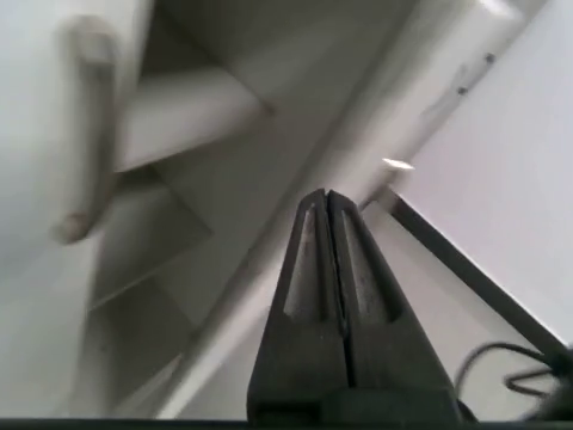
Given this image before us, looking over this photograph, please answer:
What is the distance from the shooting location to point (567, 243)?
1.05 meters

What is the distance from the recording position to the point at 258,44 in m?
0.40

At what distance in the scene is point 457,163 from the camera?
44.96 inches

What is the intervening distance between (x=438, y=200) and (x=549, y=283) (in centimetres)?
39.8

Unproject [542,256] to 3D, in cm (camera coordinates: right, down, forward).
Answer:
(73.8, 11.9, 110.3)

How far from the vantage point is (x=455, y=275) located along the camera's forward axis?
1.24m

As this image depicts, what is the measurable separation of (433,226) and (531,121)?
0.41 meters

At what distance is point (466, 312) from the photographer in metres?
1.15

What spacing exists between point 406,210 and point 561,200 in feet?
1.41

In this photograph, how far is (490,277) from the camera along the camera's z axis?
119.7 centimetres

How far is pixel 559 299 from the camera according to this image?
1.11 meters

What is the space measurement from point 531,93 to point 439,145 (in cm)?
26.2

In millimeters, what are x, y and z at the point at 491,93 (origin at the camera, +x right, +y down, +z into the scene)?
(544, -323, 1027)

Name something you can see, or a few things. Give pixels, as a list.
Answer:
- inner shelves (183, 115)
- door handle (87, 131)

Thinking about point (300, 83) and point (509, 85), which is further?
point (509, 85)

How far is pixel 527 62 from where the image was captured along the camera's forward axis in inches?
37.69

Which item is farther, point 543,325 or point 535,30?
point 543,325

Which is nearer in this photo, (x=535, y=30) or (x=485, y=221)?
(x=535, y=30)
